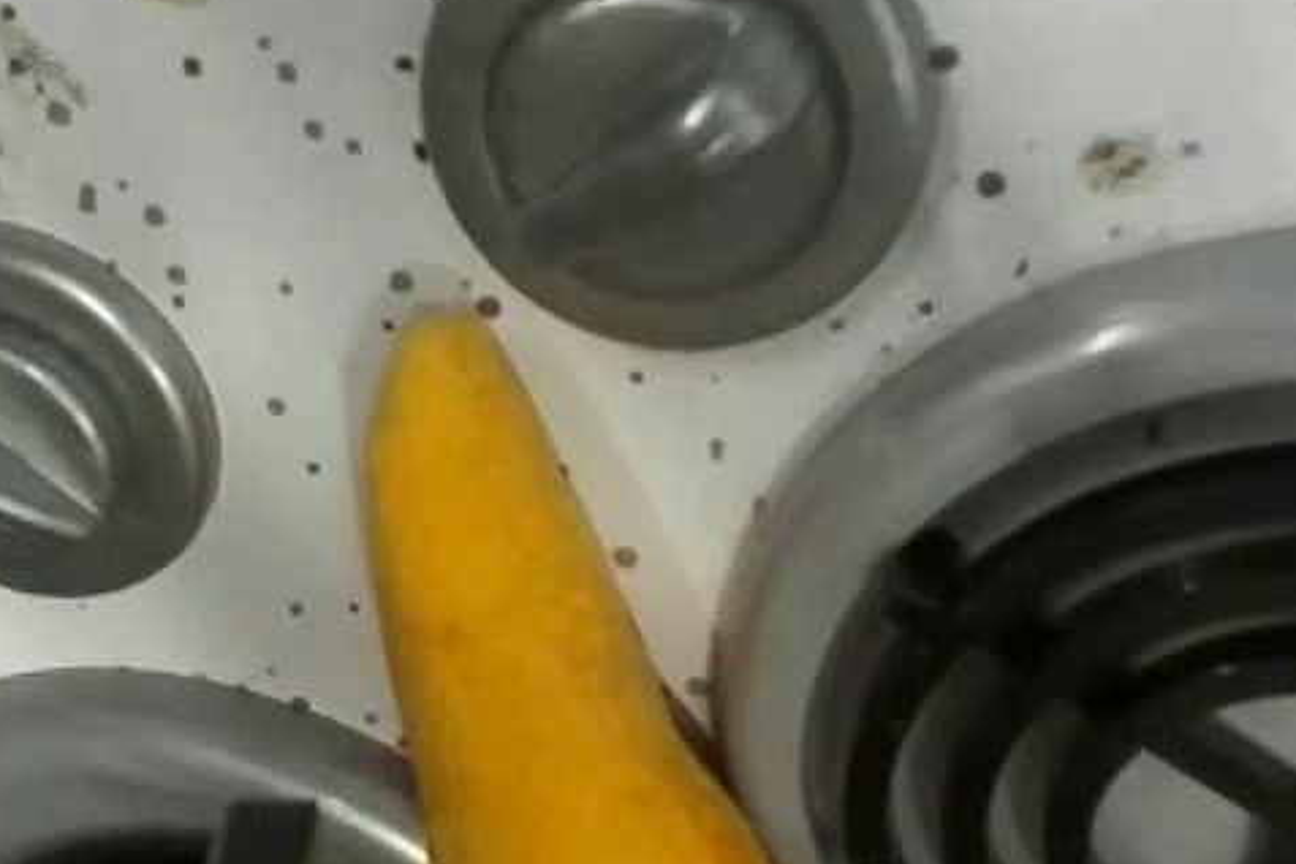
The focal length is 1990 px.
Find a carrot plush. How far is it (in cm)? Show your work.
Position in the image: (577, 797)
Opposite edges: (420, 800), (661, 680)
Size in pixels = sqrt((661 - 420)^2 + (800 - 680)^2) = 269 px
Physical size: about 3.3 cm
Depth = focal length * physical size / size in pixels = 1990 * 3.3 / 269 = 24.4 cm
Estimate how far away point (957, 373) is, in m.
0.21
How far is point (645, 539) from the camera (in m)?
0.25
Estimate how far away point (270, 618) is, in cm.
26.8
